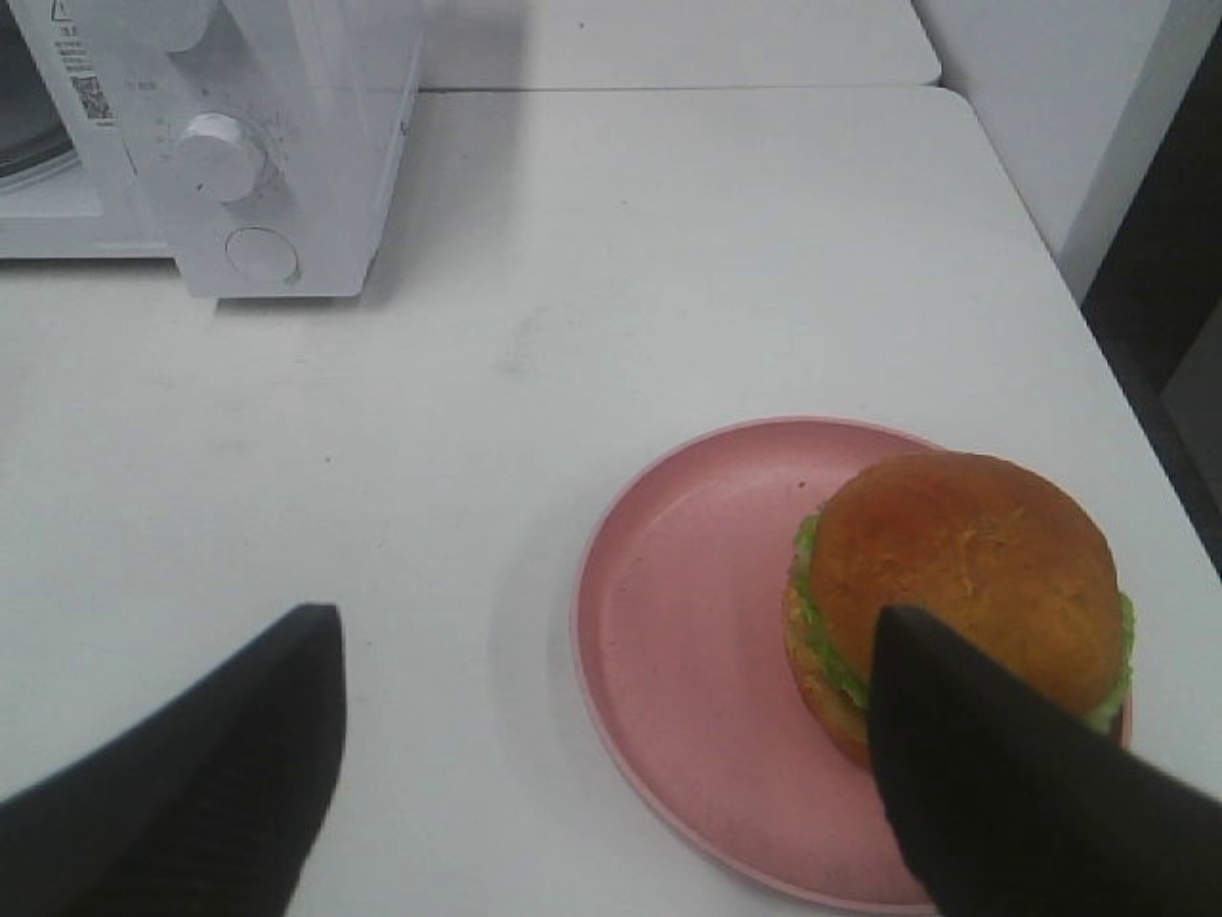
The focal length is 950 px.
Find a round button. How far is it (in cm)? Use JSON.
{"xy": [260, 253], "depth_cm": 49.8}
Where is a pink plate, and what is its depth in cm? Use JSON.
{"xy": [697, 711], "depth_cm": 36.7}
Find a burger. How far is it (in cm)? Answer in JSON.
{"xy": [965, 535], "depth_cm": 30.3}
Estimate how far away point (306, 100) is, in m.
0.434
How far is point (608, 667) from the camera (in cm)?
37.8
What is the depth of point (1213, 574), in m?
0.419
